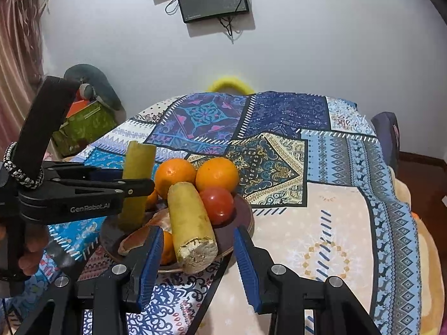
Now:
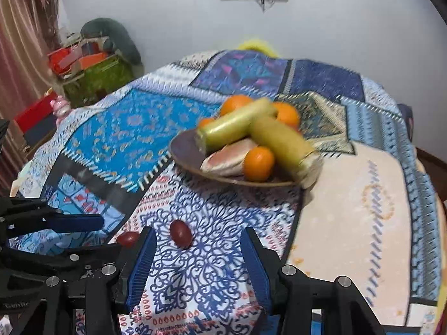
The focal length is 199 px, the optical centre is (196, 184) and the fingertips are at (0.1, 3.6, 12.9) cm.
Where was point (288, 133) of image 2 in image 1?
[189, 211]
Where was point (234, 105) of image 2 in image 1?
[167, 170]
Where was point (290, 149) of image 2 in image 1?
[179, 235]
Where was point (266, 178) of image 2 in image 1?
[164, 263]
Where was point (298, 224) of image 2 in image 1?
[210, 302]
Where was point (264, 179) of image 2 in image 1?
[163, 263]
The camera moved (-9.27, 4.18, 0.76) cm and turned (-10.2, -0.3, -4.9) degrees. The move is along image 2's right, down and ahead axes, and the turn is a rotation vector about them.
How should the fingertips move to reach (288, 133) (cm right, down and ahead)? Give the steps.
In image 1: (189, 211)
Lens distortion: too large to triangulate
Estimated depth ≈ 16.9 cm
Right of the camera ≈ 8.8 cm
Down from the camera ≈ -4.9 cm
From the fingertips = (right, down, depth) - fingertips = (8.8, -4.9, 16.9) - (0.1, 3.6, 12.9) = (8.7, -8.5, 4.0) cm
If I closed now, would that point be between the fingertips? no
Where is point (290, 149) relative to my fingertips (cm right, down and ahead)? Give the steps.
In image 1: (179, 235)
Lens distortion: too large to triangulate
Estimated depth ≈ 15.5 cm
Right of the camera ≈ 8.1 cm
Down from the camera ≈ -3.0 cm
From the fingertips = (right, down, depth) - fingertips = (8.1, -3.0, 15.5) - (0.1, 3.6, 12.9) = (8.0, -6.6, 2.6) cm
If I closed now, would that point be between the fingertips? no
